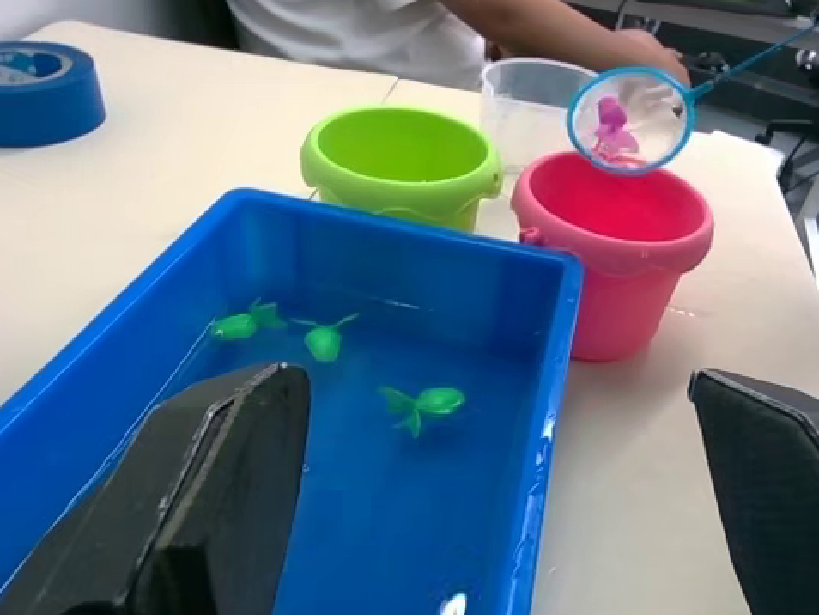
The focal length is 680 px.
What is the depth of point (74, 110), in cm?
51.8
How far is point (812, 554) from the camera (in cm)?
6.8
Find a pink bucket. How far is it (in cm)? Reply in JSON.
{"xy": [636, 258], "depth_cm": 32.2}
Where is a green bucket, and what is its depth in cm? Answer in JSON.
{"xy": [409, 164], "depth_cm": 42.8}
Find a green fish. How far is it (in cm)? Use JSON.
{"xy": [440, 399], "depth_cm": 32.0}
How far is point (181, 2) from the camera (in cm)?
91.5
